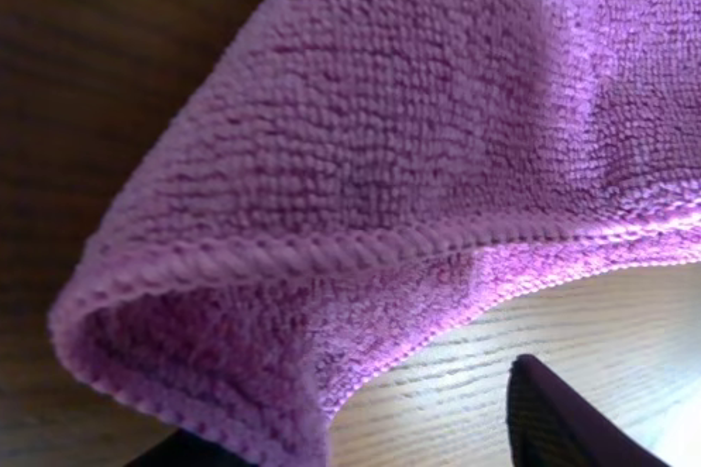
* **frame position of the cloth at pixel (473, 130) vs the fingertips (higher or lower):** higher
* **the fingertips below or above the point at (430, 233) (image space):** below
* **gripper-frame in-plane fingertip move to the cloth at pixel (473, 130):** 15 mm right and 49 mm up
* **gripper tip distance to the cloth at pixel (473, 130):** 52 mm
